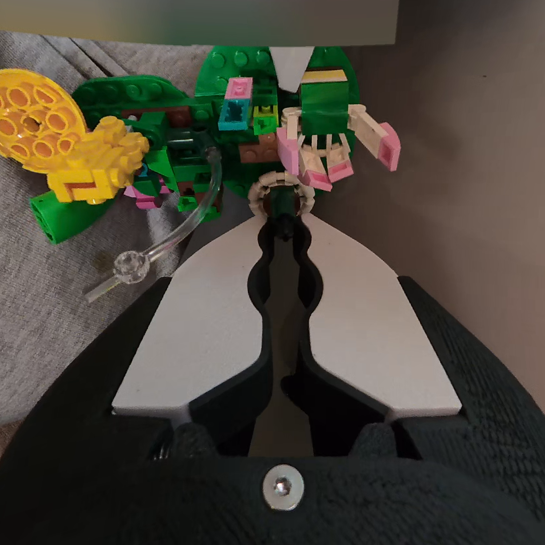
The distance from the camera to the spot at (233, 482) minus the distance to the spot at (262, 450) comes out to -10 cm.
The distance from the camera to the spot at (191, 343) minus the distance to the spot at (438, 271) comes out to -6 cm.
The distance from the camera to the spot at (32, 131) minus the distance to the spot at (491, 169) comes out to -3 cm.
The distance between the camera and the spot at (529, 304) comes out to 12 cm.
